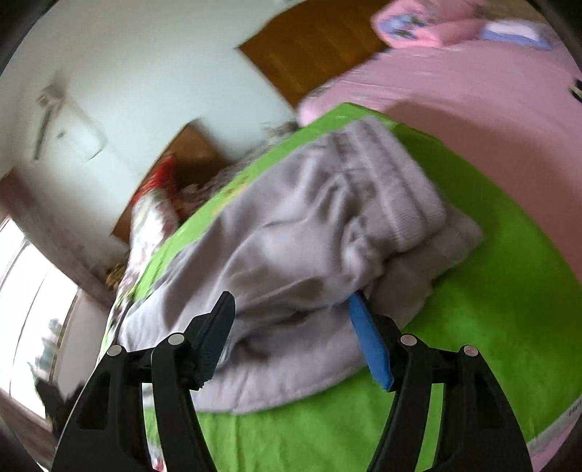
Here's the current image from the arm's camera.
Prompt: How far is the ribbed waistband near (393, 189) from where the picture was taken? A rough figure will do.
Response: about 5 inches

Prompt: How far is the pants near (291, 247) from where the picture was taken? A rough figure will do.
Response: about 6 inches

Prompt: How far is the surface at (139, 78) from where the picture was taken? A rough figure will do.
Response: about 40 inches

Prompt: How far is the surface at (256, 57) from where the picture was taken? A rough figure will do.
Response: about 41 inches

